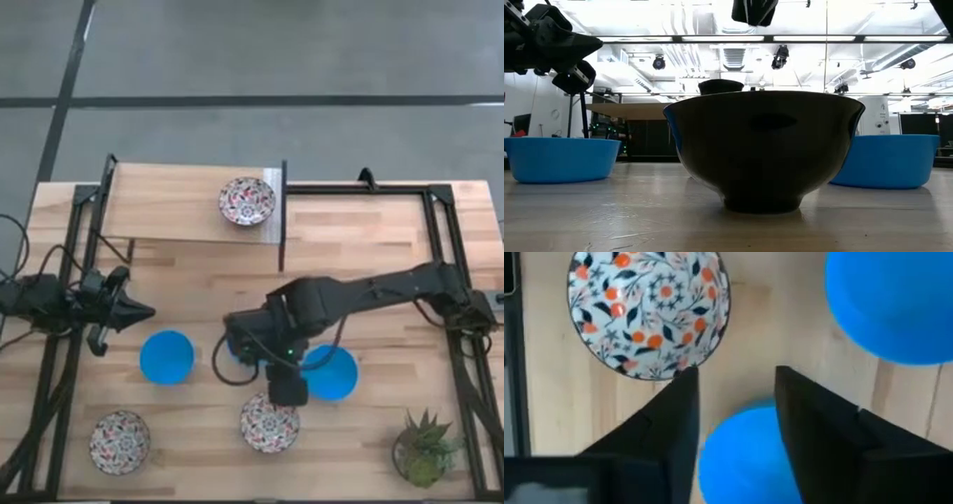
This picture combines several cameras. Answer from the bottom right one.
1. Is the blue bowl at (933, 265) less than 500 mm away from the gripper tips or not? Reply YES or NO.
YES
